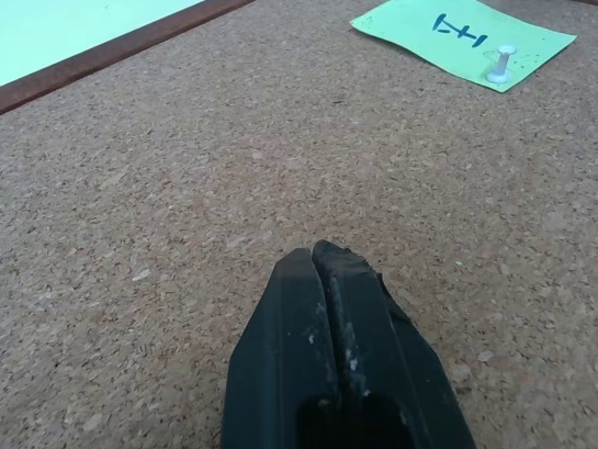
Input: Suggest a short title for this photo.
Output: Gripper over a corkboard
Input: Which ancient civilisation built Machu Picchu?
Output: The Inca
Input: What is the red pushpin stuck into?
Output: The pushpin is white, not red, and it is stuck through a piece of green paper on the board.
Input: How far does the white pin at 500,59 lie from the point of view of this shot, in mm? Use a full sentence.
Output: From the lens, the white pin at 500,59 is about 160mm away.
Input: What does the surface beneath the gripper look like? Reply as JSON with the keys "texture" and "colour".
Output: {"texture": "speckled and grainy, like cork", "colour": "brown"}
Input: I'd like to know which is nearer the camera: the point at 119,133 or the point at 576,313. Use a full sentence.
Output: Of the point at 576,313 and the point at 119,133, the one nearer the lens is the point at 576,313.
